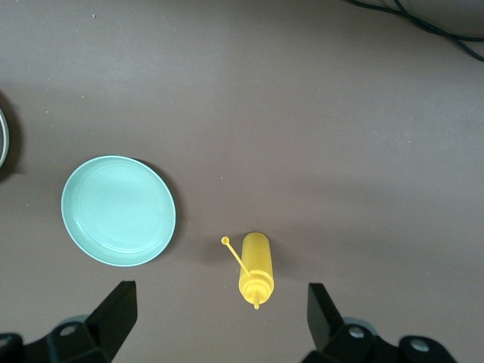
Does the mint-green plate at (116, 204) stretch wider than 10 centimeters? Yes.
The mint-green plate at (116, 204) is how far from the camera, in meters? 0.514 meters.
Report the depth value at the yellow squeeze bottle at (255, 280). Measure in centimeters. 38.3 centimeters.
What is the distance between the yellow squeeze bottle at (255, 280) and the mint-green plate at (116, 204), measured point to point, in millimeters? 287 millimeters.
